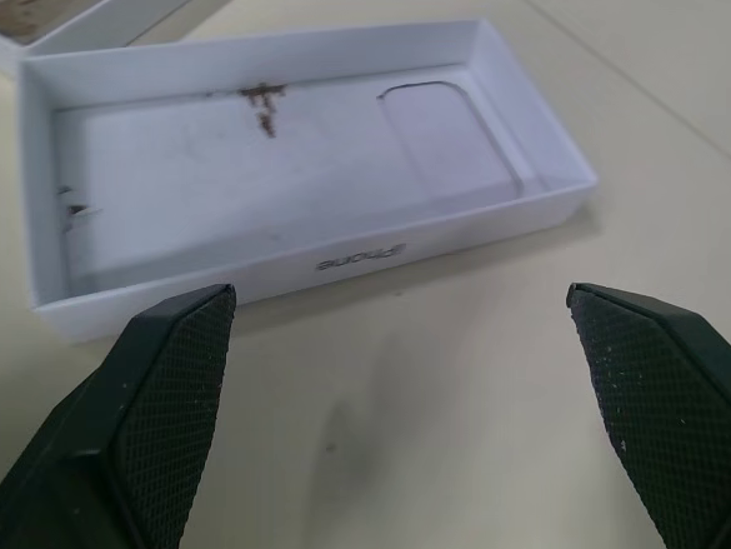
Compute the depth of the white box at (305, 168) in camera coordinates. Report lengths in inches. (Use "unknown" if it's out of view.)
7.9 in
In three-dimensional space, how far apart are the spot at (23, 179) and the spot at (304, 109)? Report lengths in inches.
4.5 in
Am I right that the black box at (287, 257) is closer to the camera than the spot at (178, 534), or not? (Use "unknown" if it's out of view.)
unknown
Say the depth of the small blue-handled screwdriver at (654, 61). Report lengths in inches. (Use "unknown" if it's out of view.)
unknown
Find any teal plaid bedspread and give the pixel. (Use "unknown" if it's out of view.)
unknown
